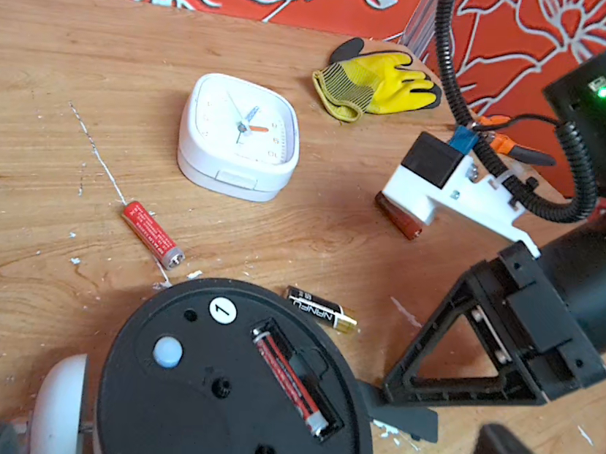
Question: With y growing downward, would a filter keeping objects whose y is smaller than the y of the red battery at (x=150, y=232) keep the round white alarm?
(A) yes
(B) no
Answer: (A) yes

Question: When handing tools across in bottom-to-top image order, which of the red battery at (x=150, y=232) or the round white alarm passes over last?
(A) the red battery
(B) the round white alarm
Answer: (B) the round white alarm

Question: In the picture, is moving to the red battery at (x=150, y=232) from the centre a move towards or away from the left edge?
(A) away from
(B) towards
Answer: (B) towards

